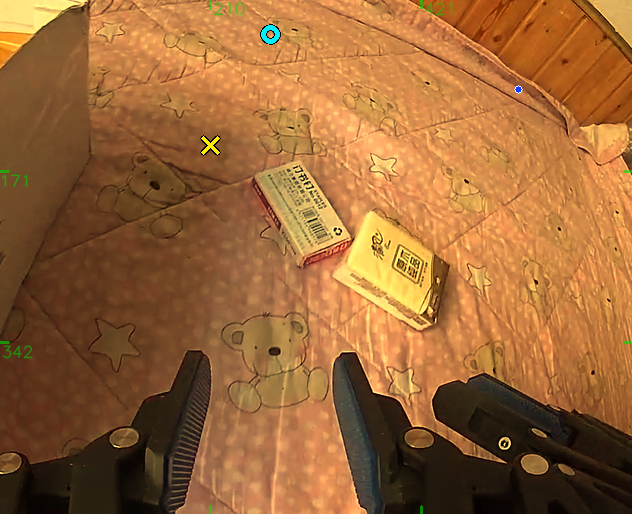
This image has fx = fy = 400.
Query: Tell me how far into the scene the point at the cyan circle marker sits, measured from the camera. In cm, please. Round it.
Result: Looking through the camera, the point at the cyan circle marker is about 38 centimeters away.
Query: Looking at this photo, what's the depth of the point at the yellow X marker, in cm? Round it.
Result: The point at the yellow X marker lies at roughly 27 centimeters from the camera.
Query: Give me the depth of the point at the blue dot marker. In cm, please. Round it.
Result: Relative to the camera, the point at the blue dot marker sits at a depth of 58 centimeters.
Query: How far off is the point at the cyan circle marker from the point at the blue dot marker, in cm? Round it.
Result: Straight-line distance, the point at the blue dot marker to the point at the cyan circle marker: 45 centimeters.
